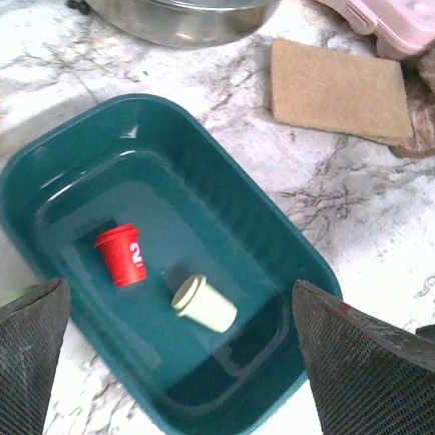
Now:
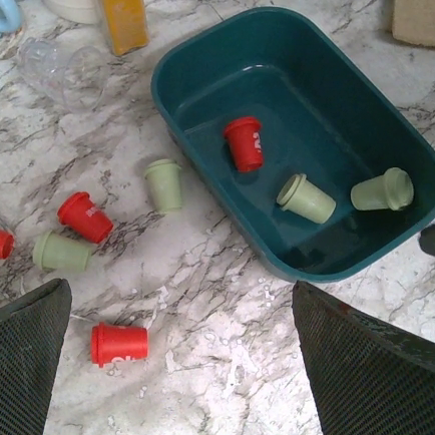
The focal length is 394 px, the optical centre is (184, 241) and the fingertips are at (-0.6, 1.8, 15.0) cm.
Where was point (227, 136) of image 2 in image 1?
[99, 249]
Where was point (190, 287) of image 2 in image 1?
out of view
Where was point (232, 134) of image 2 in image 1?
[104, 248]
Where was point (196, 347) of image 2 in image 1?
out of view
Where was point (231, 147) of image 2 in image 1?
[105, 262]
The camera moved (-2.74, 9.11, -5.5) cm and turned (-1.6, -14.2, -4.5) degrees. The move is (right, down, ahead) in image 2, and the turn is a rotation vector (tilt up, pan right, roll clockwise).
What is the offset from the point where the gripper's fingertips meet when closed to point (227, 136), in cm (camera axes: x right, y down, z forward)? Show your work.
In image 1: (99, 249)
Lens distortion: small
Corrected for the turn = (99, 249) rotated by (1.6, 14.2, 4.5) degrees = (198, 235)
Shift in y = 235 - 136 = 99 px
Pixels from centre = 235 - 241 = -6 px
Depth = (focal length · move down - pixels from centre · move ahead) / shift = (394 · 9.11 - (-6) · (-5.5)) / 99 = (3589.34 - 33) / 99 = 3556.34 / 99 = 35.9 cm
Right of the camera = (x - centre x) · depth / focal length = (227 - 184) · 35.9 / 394 = 3.9 cm
Down from the camera = (y - centre y) · depth / focal length = (136 - 241) · 35.9 / 394 = -9.6 cm
Offset = (right, down, depth) - fingertips = (3.9, -9.6, 35.9) - (-0.6, 1.8, 15.0) = (4.5, -11.4, 20.9) cm
Between the fingers? no
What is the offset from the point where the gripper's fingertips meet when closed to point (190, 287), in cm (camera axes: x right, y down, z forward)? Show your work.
In image 1: out of view, so can't triangulate
Depth by eye ≈ 34.7 cm
Right of the camera = (x - centre x) · depth / focal length = (190 - 184) · 34.7 / 394 = 0.5 cm
Down from the camera = (y - centre y) · depth / focal length = (287 - 241) · 34.7 / 394 = 4.1 cm
Offset = (right, down, depth) - fingertips = (0.5, 4.1, 34.7) - (-0.6, 1.8, 15.0) = (1.1, 2.3, 19.7) cm
Between the fingers? no
